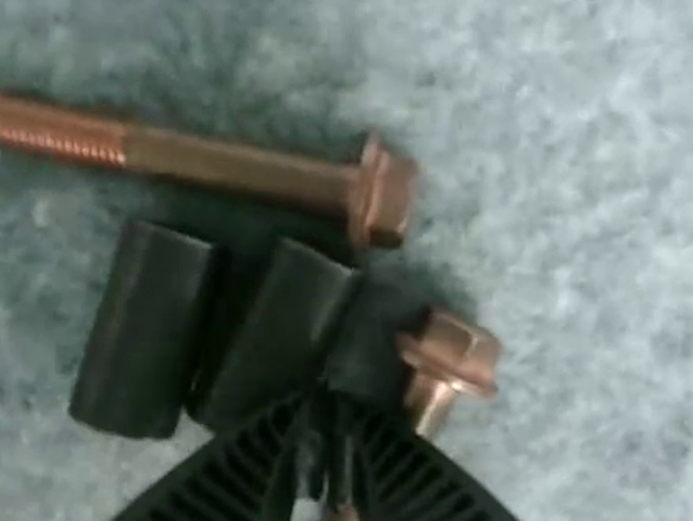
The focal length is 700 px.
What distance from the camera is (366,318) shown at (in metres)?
0.12

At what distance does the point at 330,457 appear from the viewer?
116 mm

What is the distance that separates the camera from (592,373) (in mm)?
123

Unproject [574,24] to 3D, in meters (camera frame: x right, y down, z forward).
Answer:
(0.039, -0.040, 0.120)

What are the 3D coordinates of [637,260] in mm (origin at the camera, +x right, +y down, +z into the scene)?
(51, 0, 122)

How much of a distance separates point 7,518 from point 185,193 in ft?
0.21

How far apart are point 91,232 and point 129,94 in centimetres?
2.4

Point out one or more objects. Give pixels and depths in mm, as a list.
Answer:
- black sleeve (276,332): 116 mm

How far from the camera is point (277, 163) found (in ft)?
0.38

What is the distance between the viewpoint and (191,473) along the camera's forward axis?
0.329 ft

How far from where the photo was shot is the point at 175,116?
12.1 centimetres

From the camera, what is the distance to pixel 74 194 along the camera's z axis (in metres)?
0.12

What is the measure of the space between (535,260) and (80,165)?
0.08 m

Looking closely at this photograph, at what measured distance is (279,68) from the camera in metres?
0.12
